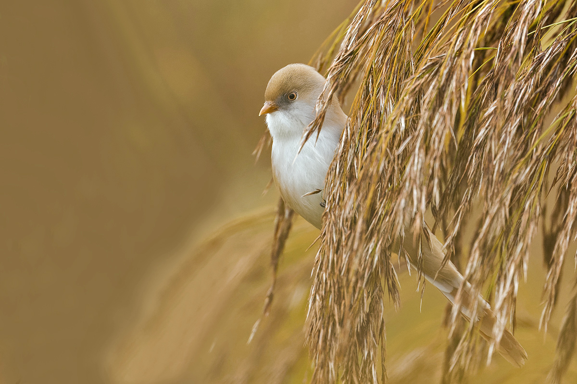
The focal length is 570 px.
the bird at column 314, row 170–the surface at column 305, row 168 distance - 0.003 metres.
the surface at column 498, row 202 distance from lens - 0.157 metres.
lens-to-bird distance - 0.215 metres.
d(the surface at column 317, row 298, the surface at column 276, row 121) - 0.075 metres.
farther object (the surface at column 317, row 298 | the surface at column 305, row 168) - The surface at column 305, row 168.
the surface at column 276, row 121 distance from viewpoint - 0.225 metres.
